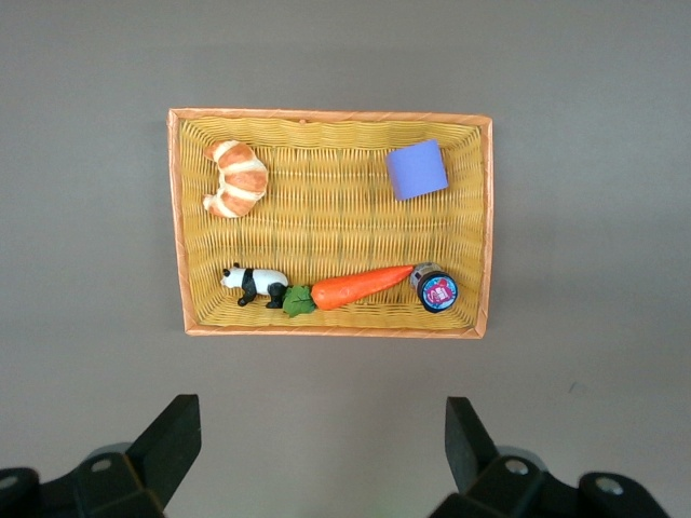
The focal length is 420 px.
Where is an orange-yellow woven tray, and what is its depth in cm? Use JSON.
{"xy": [325, 216], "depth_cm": 58.0}
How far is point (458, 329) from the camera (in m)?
0.55
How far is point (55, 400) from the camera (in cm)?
61.8
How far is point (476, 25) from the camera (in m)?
0.55
